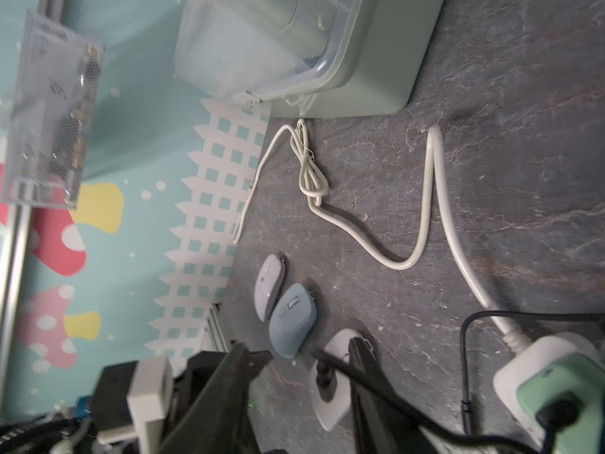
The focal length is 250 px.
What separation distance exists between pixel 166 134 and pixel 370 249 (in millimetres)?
535

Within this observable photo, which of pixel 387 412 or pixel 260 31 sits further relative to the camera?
pixel 260 31

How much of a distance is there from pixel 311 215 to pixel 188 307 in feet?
1.654

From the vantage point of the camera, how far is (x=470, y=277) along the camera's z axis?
0.188 m

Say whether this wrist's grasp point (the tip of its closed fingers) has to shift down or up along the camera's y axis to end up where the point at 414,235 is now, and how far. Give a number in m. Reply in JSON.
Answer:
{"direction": "up", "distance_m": 0.041}

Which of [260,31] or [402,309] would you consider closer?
[260,31]

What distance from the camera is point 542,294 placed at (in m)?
0.170

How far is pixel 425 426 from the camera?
0.426ft

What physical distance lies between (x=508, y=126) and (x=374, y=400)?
223 mm

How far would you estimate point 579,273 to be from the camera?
15.8cm

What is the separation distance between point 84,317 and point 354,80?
0.736m

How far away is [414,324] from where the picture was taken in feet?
0.778

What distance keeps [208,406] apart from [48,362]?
2.605ft

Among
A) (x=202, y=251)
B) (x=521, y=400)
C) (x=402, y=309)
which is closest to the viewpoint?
(x=521, y=400)

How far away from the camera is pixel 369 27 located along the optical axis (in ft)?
0.689

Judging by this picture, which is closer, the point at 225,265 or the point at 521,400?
the point at 521,400

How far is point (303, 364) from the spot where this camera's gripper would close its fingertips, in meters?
0.290

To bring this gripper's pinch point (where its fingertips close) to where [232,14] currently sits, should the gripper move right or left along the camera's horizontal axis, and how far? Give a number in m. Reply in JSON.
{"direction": "left", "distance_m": 0.051}

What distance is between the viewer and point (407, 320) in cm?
24.4

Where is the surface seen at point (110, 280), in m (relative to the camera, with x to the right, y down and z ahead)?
(-0.457, 0.118, 0.591)

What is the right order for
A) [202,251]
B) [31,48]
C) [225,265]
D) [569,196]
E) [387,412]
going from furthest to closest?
[225,265]
[202,251]
[31,48]
[569,196]
[387,412]

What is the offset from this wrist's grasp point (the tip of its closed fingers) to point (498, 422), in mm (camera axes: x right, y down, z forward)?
(135, 75, 83)

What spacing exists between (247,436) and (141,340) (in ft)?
1.333

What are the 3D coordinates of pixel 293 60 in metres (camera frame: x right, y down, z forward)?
(-0.009, -0.135, 0.217)

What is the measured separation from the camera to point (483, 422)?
0.609 feet

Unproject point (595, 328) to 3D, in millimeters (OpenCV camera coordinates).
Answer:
(166, 53, 150)

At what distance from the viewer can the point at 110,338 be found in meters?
0.624
